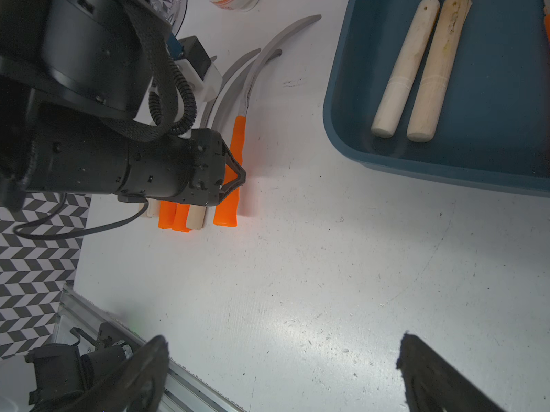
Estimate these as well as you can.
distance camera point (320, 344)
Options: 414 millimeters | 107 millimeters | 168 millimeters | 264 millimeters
264 millimeters
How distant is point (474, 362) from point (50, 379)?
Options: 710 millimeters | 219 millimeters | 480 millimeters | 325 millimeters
480 millimeters
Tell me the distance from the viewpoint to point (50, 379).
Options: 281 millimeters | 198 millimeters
281 millimeters
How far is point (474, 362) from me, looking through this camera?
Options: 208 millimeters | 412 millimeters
208 millimeters
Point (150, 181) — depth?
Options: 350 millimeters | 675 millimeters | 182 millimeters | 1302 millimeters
182 millimeters
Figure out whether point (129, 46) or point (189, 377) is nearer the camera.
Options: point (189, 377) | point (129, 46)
point (129, 46)
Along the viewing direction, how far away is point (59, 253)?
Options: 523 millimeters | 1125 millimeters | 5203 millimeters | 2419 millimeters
523 millimeters
